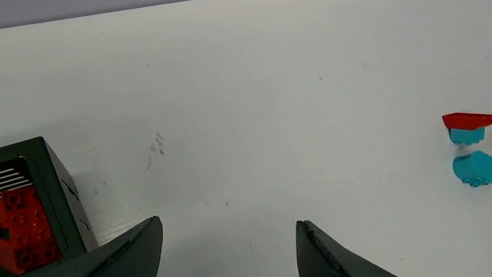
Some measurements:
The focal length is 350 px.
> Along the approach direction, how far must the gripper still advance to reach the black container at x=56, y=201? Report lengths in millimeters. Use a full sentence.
Along the gripper's pointing direction, the black container at x=56, y=201 lies ahead of the fingertips by 60 mm.
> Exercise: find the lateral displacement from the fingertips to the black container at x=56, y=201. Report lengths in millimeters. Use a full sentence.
Seen from the wrist camera, the black container at x=56, y=201 is offset from the fingertips by 122 mm to the left.
